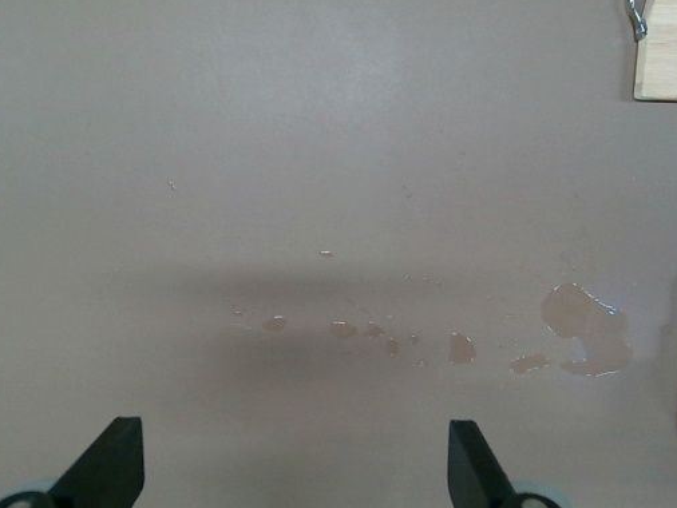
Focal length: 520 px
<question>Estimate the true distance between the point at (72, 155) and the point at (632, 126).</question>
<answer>My estimate is 591 mm.</answer>
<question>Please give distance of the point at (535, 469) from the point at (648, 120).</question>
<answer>Best guess: 410 mm.</answer>
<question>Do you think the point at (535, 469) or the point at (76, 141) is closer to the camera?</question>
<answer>The point at (76, 141) is in front.</answer>
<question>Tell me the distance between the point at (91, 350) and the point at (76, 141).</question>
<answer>Looks like 231 mm.</answer>
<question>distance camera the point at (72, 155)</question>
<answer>536 mm or so.</answer>
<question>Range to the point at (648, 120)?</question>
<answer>543 mm.</answer>
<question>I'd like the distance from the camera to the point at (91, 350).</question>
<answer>Its depth is about 576 mm.</answer>
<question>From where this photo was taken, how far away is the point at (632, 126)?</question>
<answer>Estimated at 544 mm.</answer>
